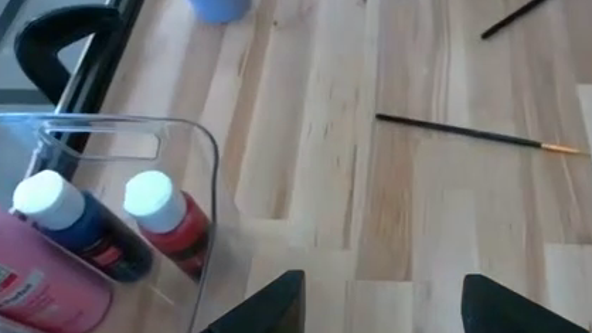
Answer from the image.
**Question:** Reading this image like a line of Arabic text, which would you reach first, the thin dark paintbrush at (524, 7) or the blue bottle at (71, 217)?
**Answer:** the thin dark paintbrush

**Question:** Suppose a fan blew on the thin dark paintbrush from the side that faces away from the centre of the picture. Which way would it get pushed, right or left?
**Answer:** left

**Question:** If this photo were converted to a disparity image with closer points shown lighter, which would be lighter, the blue bottle at (71, 217) or the thin dark paintbrush?
**Answer:** the blue bottle

**Question:** If the thin dark paintbrush and the blue bottle at (71, 217) were lined up directly in front of the lens without changing how far each is from it, which would be at least partly hidden, the thin dark paintbrush or the blue bottle at (71, 217)?
**Answer:** the thin dark paintbrush

